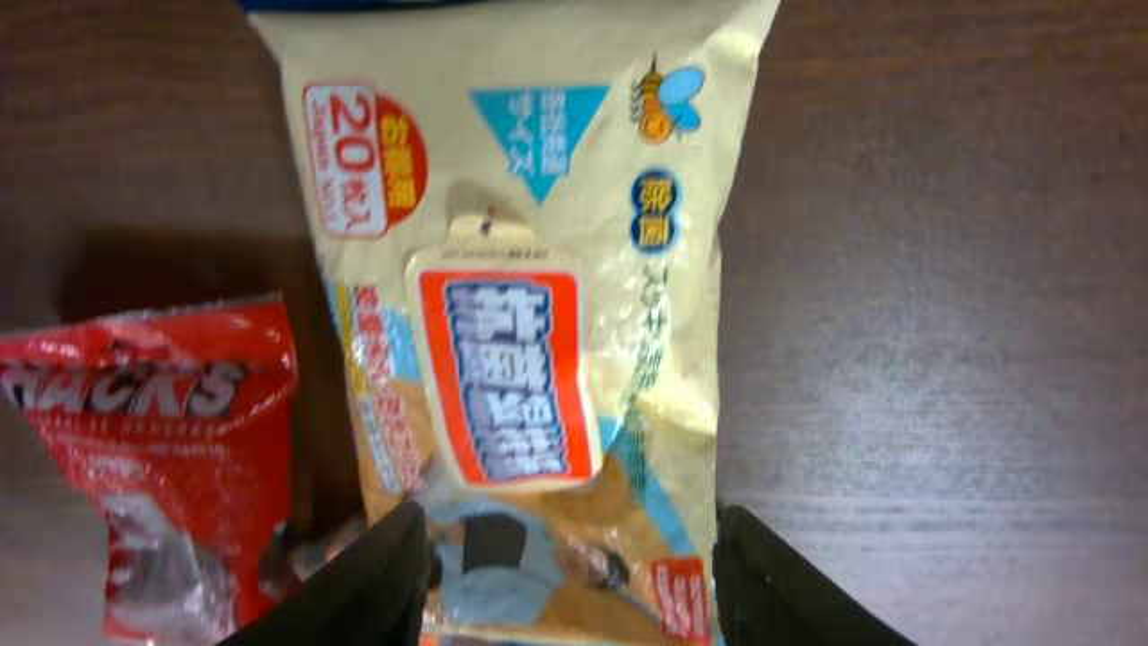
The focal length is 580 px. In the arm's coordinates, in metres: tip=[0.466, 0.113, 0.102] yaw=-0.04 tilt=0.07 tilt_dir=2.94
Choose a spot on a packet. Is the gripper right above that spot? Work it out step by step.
Packet: at (537, 307)
Where the gripper would land: (585, 359)
Gap right in the image: about -0.013 m
Gap up in the image: about 0.015 m
Image right, in the arm's axes = (cos(yaw), sin(yaw)) = (cos(-0.04), sin(-0.04)) = (0.999, -0.040)
Image up, in the arm's axes = (-sin(yaw), cos(yaw)) = (0.040, 0.999)
Move = gap right * image right + gap up * image up = -0.013 * (0.999, -0.040) + 0.015 * (0.040, 0.999) = (-0.012, 0.016) m
Goal = tip + move = (0.466, 0.113) + (-0.012, 0.016) = (0.454, 0.129) m
Length of the move = sqrt((-0.012)^2 + 0.016^2) = 0.02000 m
Lined up (within 0.02 m)? 0.02000 >= 0.02, so no
